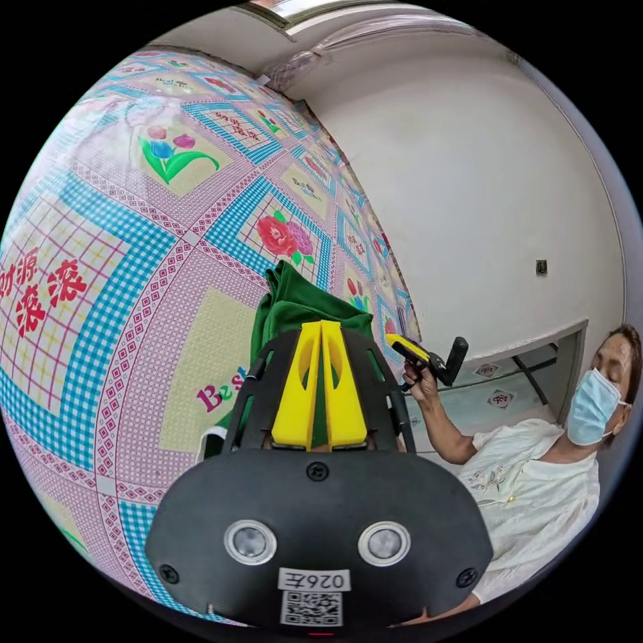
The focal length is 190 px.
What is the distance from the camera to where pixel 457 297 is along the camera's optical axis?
1089 millimetres

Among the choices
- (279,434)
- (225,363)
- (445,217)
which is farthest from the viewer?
(445,217)

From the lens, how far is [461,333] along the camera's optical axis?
1.150m

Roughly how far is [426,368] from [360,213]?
93.1 centimetres

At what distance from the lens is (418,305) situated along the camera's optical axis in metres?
1.246

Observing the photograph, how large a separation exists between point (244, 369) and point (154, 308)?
4.59 inches

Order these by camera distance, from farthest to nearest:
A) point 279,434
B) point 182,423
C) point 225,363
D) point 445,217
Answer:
point 445,217 → point 225,363 → point 182,423 → point 279,434

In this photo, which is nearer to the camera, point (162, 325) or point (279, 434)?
point (279, 434)

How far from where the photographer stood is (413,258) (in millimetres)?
1133

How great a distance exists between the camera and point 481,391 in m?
2.283

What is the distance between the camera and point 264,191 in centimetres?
30.9

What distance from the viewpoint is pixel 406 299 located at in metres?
1.207

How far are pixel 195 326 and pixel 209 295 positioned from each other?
0.040m

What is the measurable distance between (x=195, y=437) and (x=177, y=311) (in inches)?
4.81

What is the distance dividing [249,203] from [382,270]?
0.776 m

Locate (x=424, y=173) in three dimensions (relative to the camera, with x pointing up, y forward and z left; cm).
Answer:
(97.6, 85.0, -63.9)

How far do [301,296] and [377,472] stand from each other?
0.932 feet

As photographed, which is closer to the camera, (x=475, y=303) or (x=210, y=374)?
(x=210, y=374)

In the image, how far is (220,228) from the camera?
214mm

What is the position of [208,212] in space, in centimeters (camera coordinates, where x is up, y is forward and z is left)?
(15.7, 20.1, 15.7)

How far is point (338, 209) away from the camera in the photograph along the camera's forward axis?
637mm

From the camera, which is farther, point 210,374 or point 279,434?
point 210,374

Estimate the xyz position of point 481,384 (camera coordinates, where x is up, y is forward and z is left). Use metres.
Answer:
(-0.943, 2.406, -2.612)
